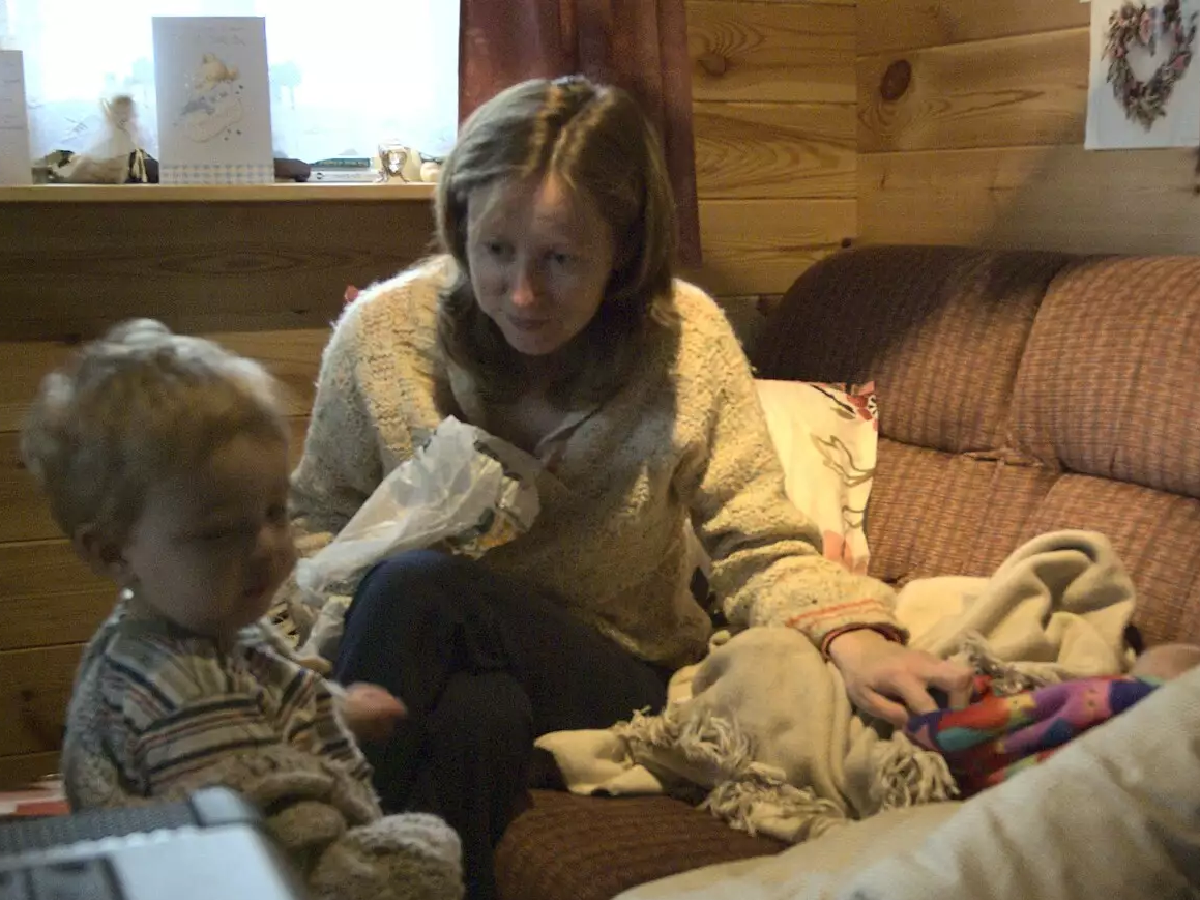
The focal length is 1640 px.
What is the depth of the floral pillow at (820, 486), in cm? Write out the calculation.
Edges: (831, 383), (831, 559)
Actual span: about 26.1 cm
Apparent span = 559 - 383 = 176 px
Distance from the camera = focal length * actual span / apparent span = 1640 * 26.1 / 176 = 243.2 cm
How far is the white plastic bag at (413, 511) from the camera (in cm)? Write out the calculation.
Edges: (301, 657), (516, 448)
Actual span: about 34.0 cm
Apparent span = sqrt((516 - 301)^2 + (657 - 448)^2) = 300 px
Distance from the camera = focal length * actual span / apparent span = 1640 * 34.0 / 300 = 185.9 cm
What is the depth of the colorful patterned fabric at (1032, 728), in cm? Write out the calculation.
Edges: (940, 756), (1158, 684)
Actual span: about 22.3 cm
Apparent span = sqrt((1158 - 940)^2 + (756 - 684)^2) = 230 px
Distance from the camera = focal length * actual span / apparent span = 1640 * 22.3 / 230 = 159.0 cm
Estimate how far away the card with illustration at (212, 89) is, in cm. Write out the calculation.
Edges: (208, 15), (218, 184)
Actual span: about 25.4 cm
Apparent span = sqrt((218 - 208)^2 + (184 - 15)^2) = 169 px
Distance from the camera = focal length * actual span / apparent span = 1640 * 25.4 / 169 = 246.5 cm
